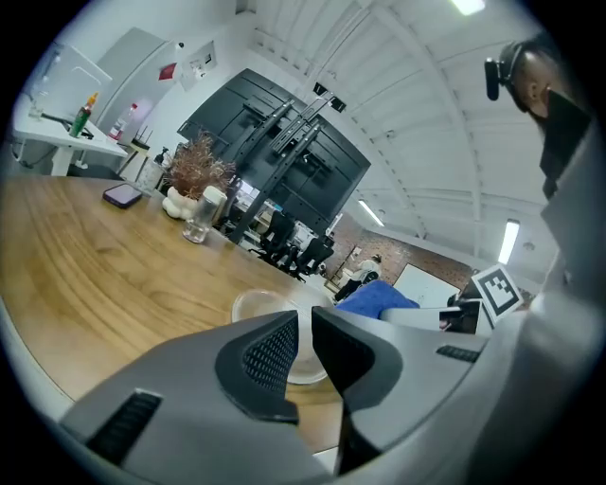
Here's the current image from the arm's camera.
Prompt: Please give distance of the point at (406, 273) from the point at (241, 204). Report lengths in m. Answer in JSON.
Response: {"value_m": 3.40}

Prompt: Please give distance of the plate @ (252, 305) from the point at (428, 311). Report lengths in m. Answer in JSON.
Response: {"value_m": 0.32}

Prompt: Please give distance of the point at (334, 116) from the point at (304, 291). Report lengths in m. Answer in JSON.
Response: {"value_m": 2.75}

Prompt: Please give distance of the point at (321, 169) from the point at (282, 255). Report lengths in m. Answer in JSON.
Response: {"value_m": 2.09}

Prompt: Report the depth value at the plate @ (252, 305). Report lengths in m. Answer in JSON.
Response: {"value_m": 0.29}

Prompt: Tell me if the point at (406, 273) is nearer to the camera than 6 m. Answer in JSON.
Response: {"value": true}

Prompt: Tell me: the point at (304, 291) or the point at (321, 169), which is nearer the camera? Answer in JSON.
Response: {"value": "point at (304, 291)"}

Prompt: What's the distance to the point at (241, 204) from the camera position (m)? Answer in JSON.
Response: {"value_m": 2.07}

